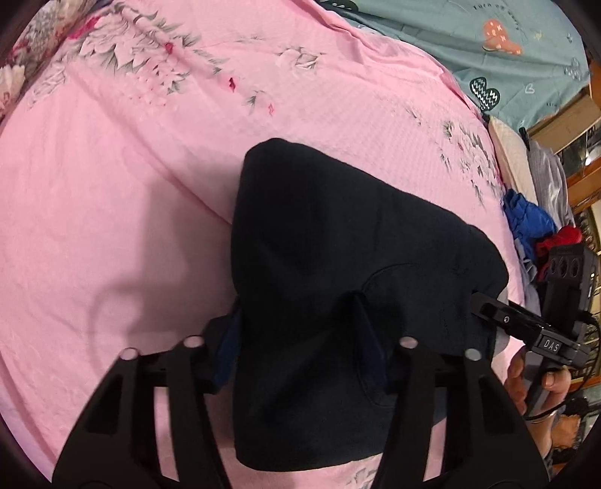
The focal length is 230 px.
What's the distance to pixel column 222, row 219 from the camera position (centimeters)?
Answer:
About 13.3 centimetres
At what distance from the camera does pixel column 367, row 294 appear (centimeters)?
Answer:
About 11.4 centimetres
Pixel column 152, row 151 is how far from the camera (centimeters)?
Answer:
About 12.3 centimetres
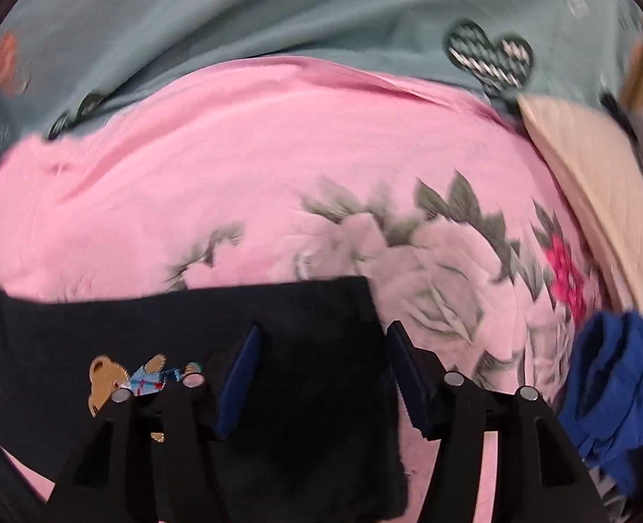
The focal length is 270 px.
What's the distance to pixel column 449, row 149 from the camera position (centimeters)?
Answer:
About 20.0 centimetres
At what distance from the camera does pixel column 219, row 317 appear (centimeters)?
Answer:
About 13.0 centimetres
Pixel column 208, row 384 is how far from the camera (centimeters)?
Answer:
About 7.3 centimetres
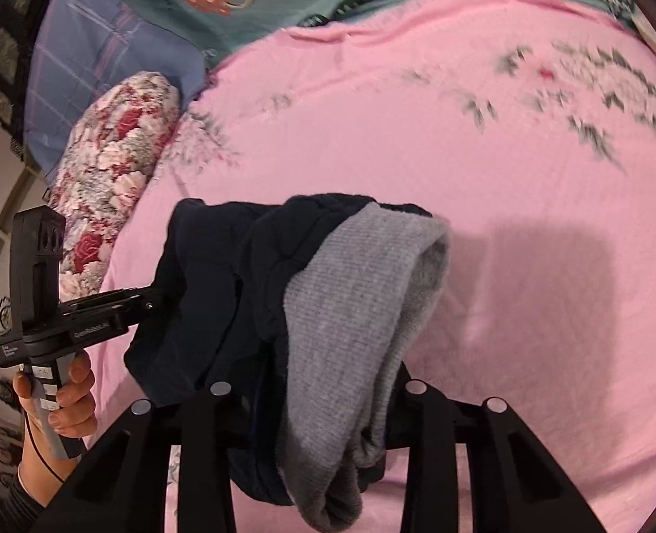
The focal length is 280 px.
What's the distance to pixel column 424, row 402 from the camera position (centimeters)?
Answer:
About 7.1 centimetres
At what distance from the camera does pixel column 516, row 128 appear (centimeters)?
Answer:
About 15.6 centimetres
Pixel column 445, row 310 is how far from the camera (centimeters)?
Answer:
About 13.9 centimetres
